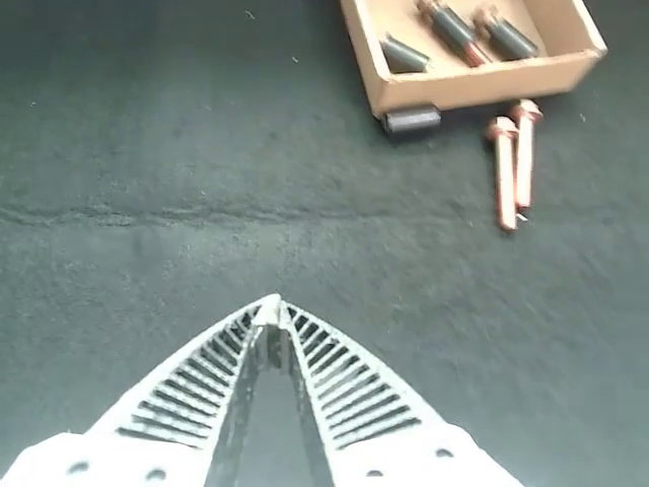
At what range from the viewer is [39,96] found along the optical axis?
12.23 inches

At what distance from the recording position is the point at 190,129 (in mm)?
307

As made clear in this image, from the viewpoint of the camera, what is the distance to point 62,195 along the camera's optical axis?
11.39 inches

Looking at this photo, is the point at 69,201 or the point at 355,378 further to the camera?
the point at 69,201

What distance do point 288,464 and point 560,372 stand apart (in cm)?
16.0

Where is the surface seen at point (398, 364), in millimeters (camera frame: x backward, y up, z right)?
(-263, -73, 47)

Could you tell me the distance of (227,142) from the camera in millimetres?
304

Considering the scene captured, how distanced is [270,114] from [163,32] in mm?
102

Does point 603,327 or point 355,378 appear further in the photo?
point 603,327

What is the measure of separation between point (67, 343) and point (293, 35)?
251 millimetres

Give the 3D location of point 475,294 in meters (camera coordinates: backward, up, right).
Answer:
(-0.276, -0.035, 0.095)

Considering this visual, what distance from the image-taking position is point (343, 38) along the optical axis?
0.334 metres

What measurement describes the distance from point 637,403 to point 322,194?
0.218 metres

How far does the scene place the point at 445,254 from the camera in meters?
0.284

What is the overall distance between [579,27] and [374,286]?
22.4 cm

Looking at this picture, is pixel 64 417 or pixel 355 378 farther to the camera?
pixel 64 417

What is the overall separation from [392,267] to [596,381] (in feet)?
0.429

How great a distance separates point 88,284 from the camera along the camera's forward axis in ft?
0.894

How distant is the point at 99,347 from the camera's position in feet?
0.860

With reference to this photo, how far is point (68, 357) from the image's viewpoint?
0.260 meters

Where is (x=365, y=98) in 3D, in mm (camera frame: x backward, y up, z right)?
(-319, 95, 34)
